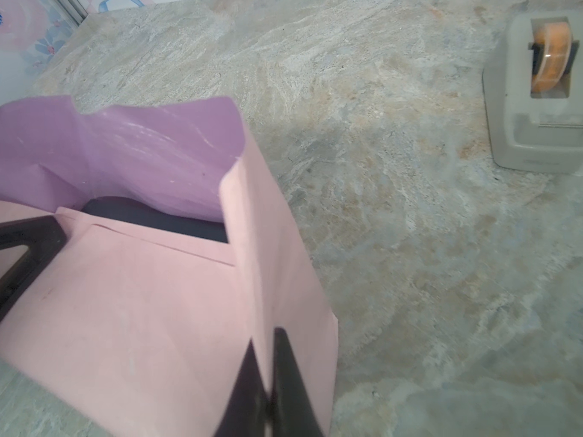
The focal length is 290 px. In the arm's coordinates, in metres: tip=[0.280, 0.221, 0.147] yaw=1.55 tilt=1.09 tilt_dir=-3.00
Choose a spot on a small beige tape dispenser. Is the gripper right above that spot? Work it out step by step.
Small beige tape dispenser: at (540, 69)
Where the gripper would land: (322, 368)
Offset right in the picture ≈ 0.187 m
Offset up in the picture ≈ 0.171 m
Picture right, in the arm's axes = (cos(yaw), sin(yaw)) = (cos(1.55), sin(1.55)) = (0.021, 1.000)
Picture up, in the arm's axes = (-sin(yaw), cos(yaw)) = (-1.000, 0.021)
Move = offset right * picture right + offset up * picture up = 0.187 * (0.021, 1.000) + 0.171 * (-1.000, 0.021) = (-0.167, 0.191) m
Goal = tip + move = (0.280, 0.221) + (-0.167, 0.191) = (0.113, 0.412) m
Length of the move = sqrt((-0.167)^2 + 0.191^2) = 0.254 m
Lined up (within 0.02 m)? 0.254 >= 0.02, so no
